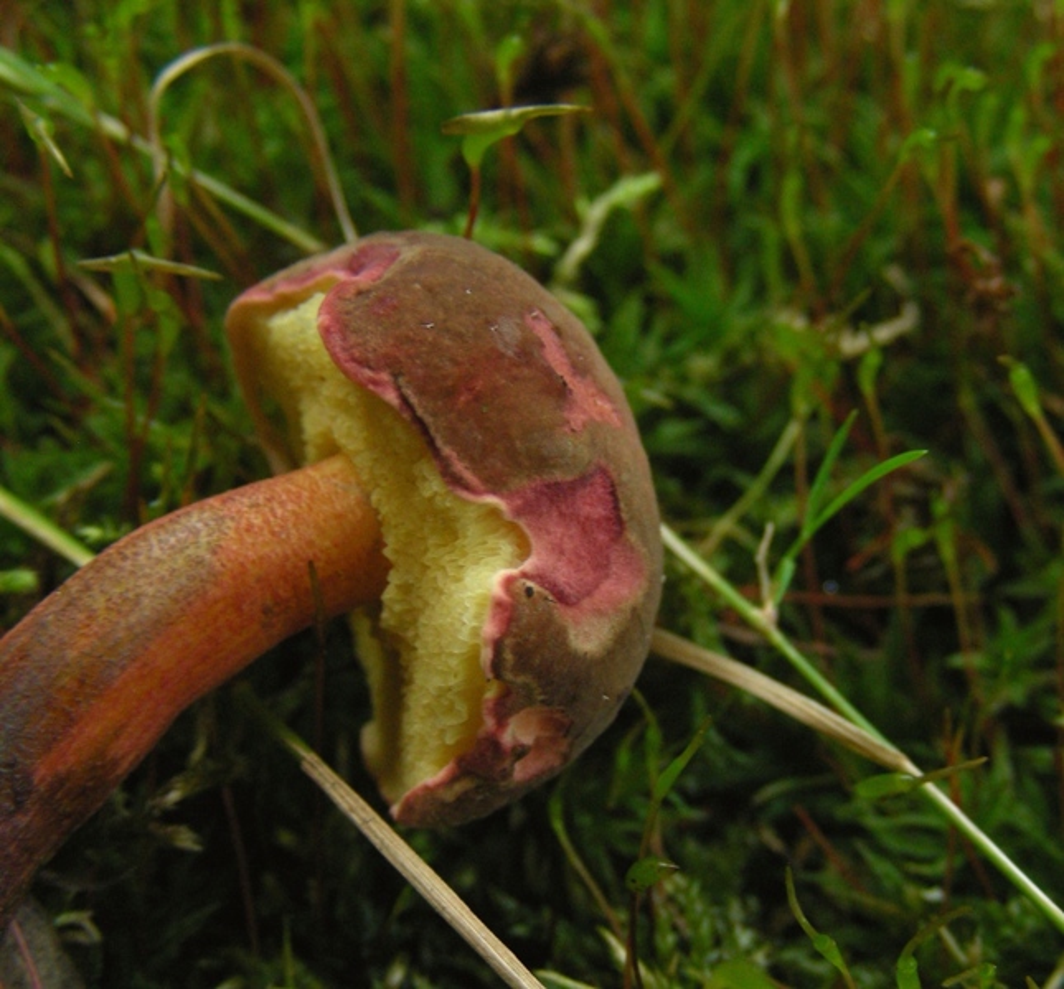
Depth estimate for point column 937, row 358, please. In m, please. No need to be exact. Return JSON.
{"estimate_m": 0.15}
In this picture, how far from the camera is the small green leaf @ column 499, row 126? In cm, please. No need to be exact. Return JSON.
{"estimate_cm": 11}
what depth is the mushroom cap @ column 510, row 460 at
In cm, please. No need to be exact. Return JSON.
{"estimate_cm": 10}
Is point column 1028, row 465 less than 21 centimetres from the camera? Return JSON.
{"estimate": true}
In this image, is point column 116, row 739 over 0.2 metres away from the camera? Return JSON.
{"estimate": false}
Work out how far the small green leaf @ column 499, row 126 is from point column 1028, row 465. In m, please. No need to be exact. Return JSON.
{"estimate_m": 0.07}
